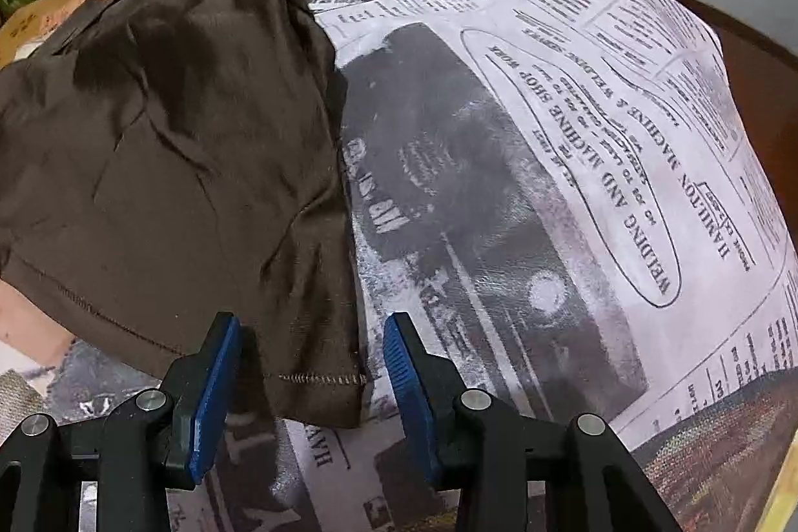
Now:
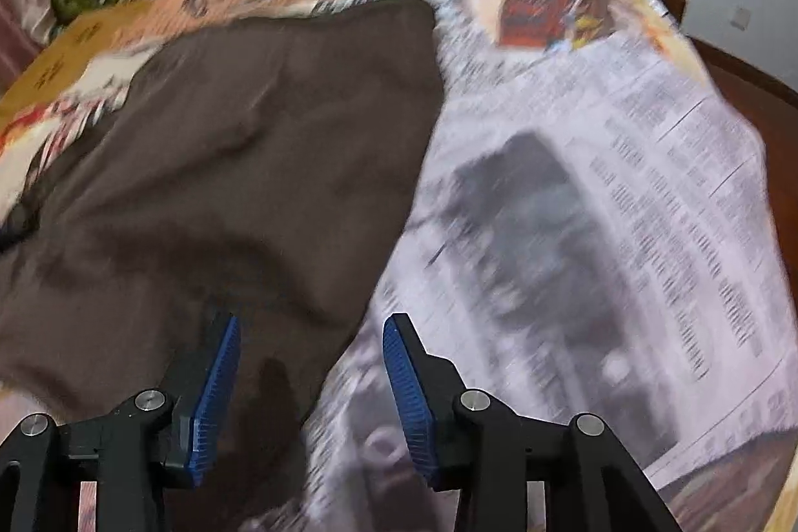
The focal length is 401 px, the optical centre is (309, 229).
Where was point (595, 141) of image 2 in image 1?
[501, 29]
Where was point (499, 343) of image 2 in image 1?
[386, 265]
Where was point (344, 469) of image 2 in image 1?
hidden
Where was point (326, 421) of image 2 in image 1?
hidden
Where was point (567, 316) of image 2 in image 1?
[473, 224]
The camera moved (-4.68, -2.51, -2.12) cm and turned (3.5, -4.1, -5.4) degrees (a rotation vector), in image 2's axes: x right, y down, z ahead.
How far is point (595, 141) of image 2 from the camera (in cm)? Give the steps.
In image 1: (501, 29)
Lens distortion: too large to triangulate
Depth ≈ 16.9 cm
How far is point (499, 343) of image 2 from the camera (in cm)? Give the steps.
In image 1: (386, 265)
Lens distortion: too large to triangulate
Depth ≈ 14.9 cm
